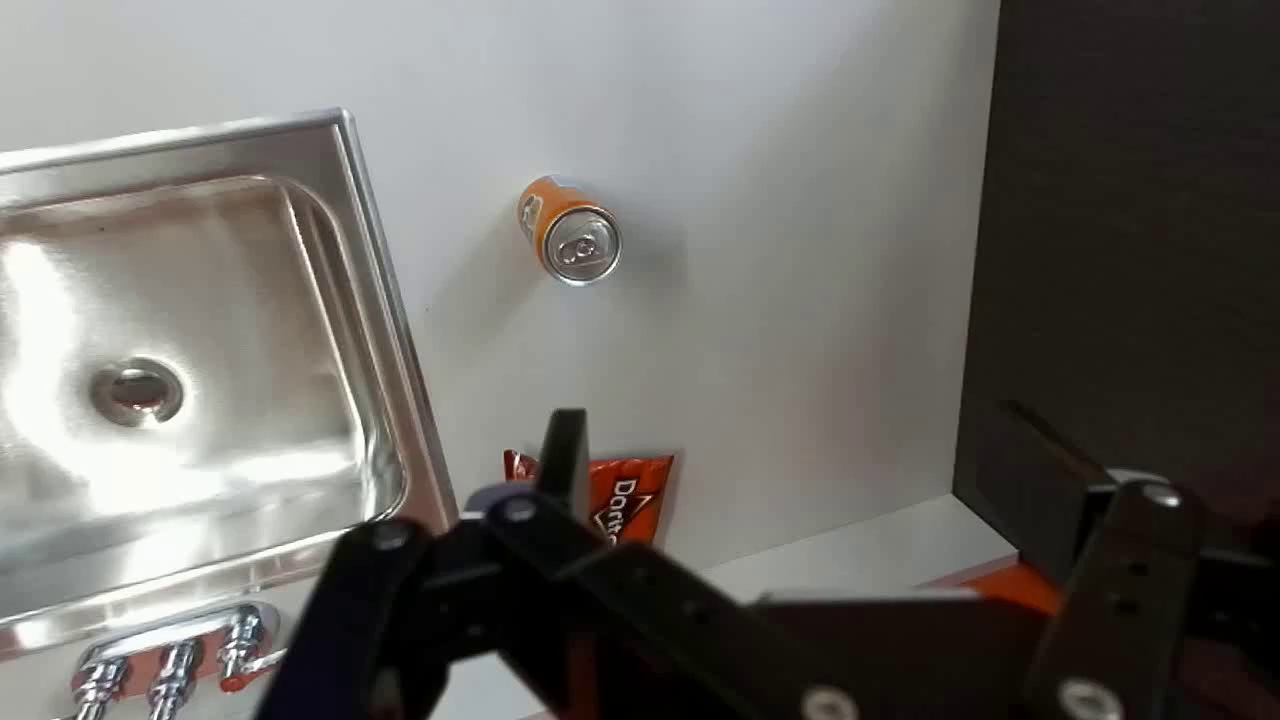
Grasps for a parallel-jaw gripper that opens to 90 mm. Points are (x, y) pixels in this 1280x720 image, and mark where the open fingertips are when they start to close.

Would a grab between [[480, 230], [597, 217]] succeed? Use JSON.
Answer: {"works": false, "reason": "finger_hits_object"}

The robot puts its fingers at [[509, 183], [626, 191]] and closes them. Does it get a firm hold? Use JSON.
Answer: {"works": false, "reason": "slips"}

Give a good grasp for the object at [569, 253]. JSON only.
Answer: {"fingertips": [[527, 267], [613, 198]]}

